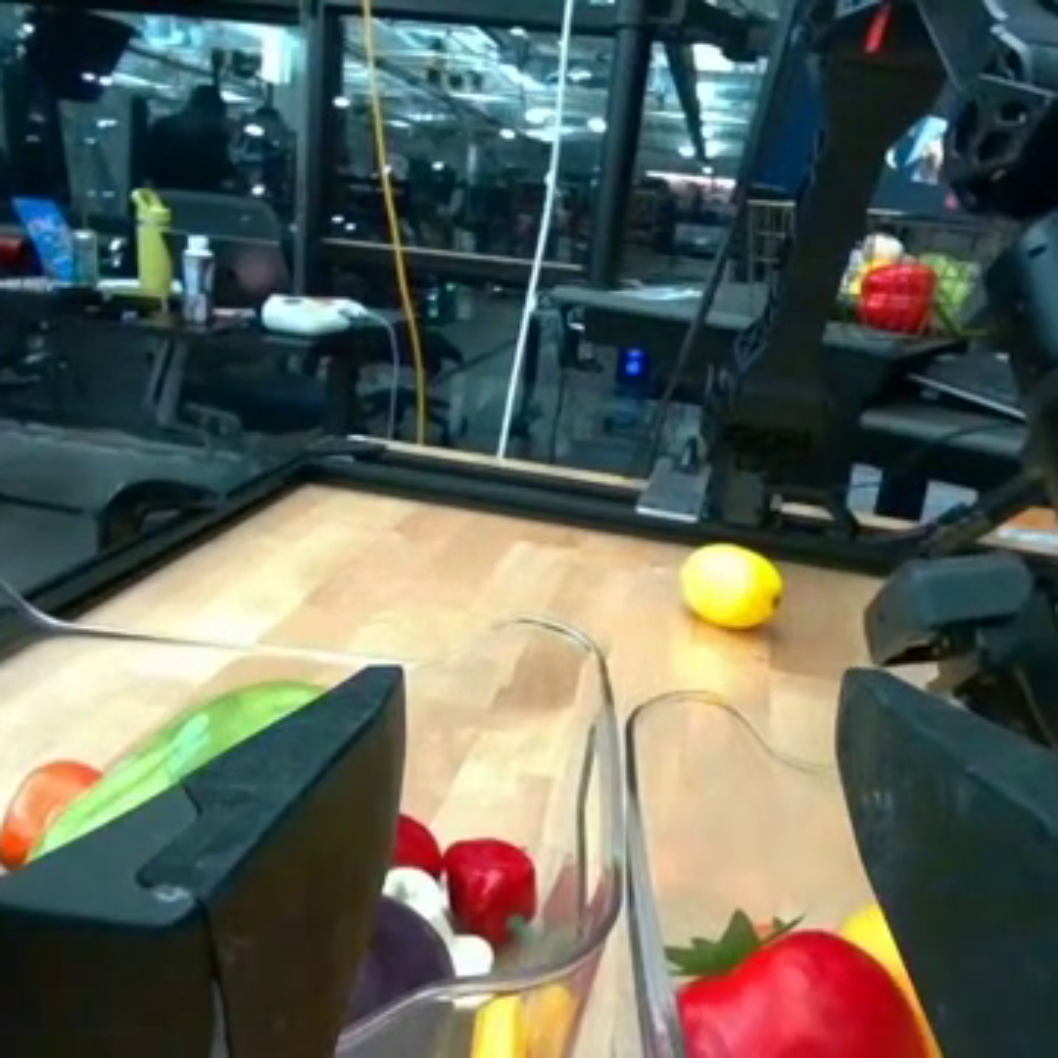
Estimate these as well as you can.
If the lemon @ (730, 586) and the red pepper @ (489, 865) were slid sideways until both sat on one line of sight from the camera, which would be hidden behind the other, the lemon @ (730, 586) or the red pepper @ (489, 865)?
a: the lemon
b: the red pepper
a
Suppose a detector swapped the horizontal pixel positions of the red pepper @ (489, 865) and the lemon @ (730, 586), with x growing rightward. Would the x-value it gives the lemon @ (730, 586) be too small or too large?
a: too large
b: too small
b
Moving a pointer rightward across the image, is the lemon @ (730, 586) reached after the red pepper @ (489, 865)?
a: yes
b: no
a
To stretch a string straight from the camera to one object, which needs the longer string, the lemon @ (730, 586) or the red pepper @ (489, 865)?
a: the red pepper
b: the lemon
b
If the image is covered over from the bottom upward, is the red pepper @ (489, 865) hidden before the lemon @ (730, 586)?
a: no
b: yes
b
